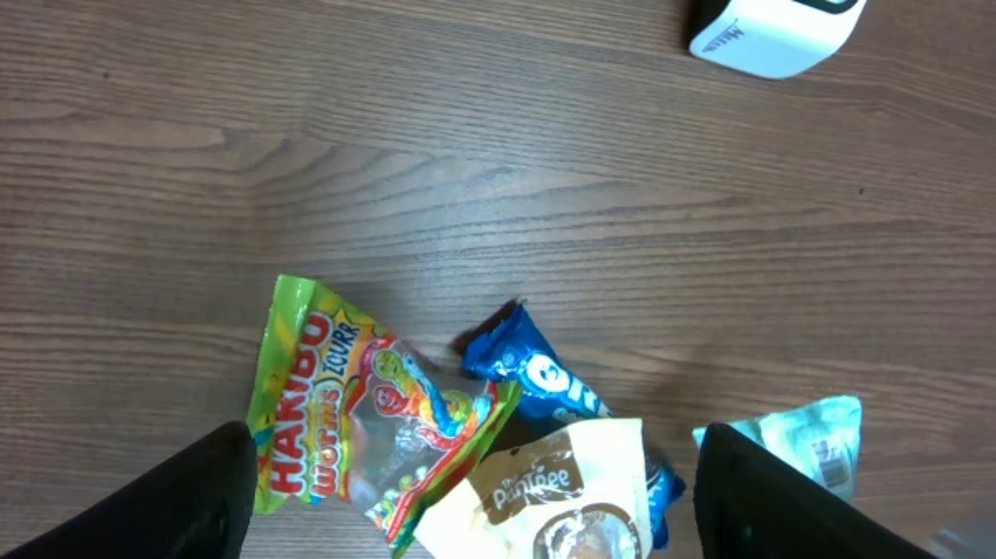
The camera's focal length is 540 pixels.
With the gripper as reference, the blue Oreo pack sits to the right.
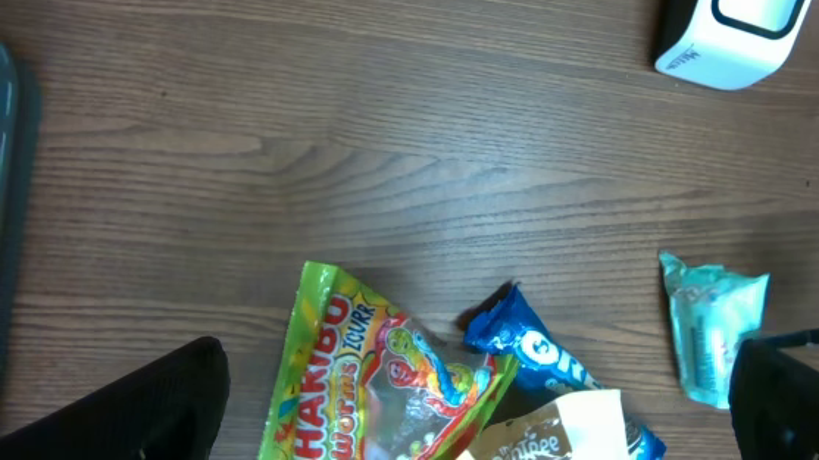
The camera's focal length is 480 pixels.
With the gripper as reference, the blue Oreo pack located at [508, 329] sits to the right.
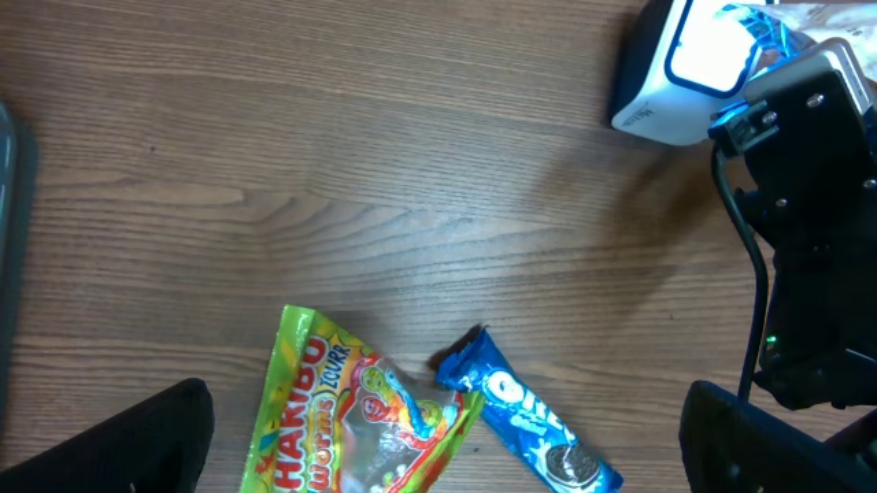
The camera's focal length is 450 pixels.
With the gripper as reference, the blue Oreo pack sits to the right.
